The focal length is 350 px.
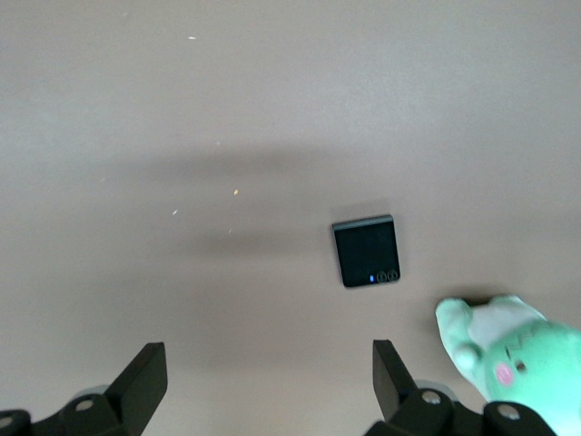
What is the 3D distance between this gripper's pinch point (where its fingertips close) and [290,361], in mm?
347

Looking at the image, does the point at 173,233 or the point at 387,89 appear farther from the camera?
the point at 173,233

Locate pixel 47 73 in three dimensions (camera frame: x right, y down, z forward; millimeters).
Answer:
(-288, -172, 409)

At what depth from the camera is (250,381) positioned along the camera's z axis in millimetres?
495

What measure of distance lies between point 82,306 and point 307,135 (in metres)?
0.388

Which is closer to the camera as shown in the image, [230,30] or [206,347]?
[230,30]

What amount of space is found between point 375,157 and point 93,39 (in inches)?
13.74

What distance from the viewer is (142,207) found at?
443 millimetres

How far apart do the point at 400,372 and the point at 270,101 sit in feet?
1.124

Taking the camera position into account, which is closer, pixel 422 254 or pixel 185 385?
pixel 422 254

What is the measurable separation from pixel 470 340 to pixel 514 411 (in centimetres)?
31.5

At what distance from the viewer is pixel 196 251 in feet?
1.483

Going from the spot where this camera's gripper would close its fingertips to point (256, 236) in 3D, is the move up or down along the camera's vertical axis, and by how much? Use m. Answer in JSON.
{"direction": "up", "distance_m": 0.038}

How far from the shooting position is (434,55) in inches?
14.76

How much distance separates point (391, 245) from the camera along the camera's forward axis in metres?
0.420

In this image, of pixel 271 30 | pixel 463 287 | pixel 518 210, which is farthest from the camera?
pixel 463 287

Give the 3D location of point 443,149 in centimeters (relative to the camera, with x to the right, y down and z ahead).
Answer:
(17.2, -8.0, 39.8)

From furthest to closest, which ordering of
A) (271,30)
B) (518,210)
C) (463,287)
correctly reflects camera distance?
(463,287)
(518,210)
(271,30)

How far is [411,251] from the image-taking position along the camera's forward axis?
1.414ft

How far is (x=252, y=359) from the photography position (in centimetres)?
48.6

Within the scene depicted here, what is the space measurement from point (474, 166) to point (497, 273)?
0.138 m

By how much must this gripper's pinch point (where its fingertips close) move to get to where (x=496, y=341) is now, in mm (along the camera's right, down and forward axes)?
(202, 55, 164)

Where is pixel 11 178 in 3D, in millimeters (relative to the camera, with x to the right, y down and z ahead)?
(-361, -52, 446)

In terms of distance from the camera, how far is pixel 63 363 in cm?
51.3

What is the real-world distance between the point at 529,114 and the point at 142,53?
0.437 meters

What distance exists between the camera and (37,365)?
0.518 meters

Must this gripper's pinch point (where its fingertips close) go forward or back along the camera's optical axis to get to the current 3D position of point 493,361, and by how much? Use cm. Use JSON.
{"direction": "forward", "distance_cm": 15.4}
